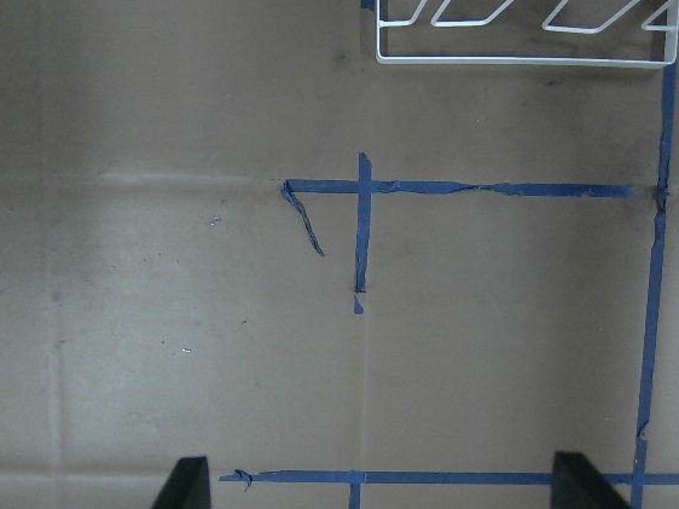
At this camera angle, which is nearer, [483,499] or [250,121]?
[250,121]

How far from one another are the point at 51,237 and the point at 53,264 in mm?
21

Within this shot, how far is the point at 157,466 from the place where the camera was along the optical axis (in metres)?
0.460

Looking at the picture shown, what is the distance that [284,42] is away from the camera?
1.422 ft

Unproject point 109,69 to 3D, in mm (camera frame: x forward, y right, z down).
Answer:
(432, -176, -142)

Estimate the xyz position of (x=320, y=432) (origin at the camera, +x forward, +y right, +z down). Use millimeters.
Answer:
(460, -15, 146)

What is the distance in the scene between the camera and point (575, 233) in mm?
452

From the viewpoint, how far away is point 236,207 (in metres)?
0.443

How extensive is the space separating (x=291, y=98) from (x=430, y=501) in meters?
0.348

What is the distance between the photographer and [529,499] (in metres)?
0.469

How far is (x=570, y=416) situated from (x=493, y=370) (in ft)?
0.251

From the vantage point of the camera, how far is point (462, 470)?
0.466 m

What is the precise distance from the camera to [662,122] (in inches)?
17.55

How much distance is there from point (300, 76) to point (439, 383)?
0.269m

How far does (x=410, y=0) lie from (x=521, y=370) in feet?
1.001

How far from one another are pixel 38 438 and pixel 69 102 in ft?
0.892

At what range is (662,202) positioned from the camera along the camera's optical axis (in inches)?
17.76

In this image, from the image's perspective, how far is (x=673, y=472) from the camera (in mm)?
471

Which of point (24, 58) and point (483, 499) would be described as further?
point (483, 499)

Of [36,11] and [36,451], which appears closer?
[36,11]

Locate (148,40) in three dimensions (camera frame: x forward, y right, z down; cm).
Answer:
(43.1, -14.6, -16.3)
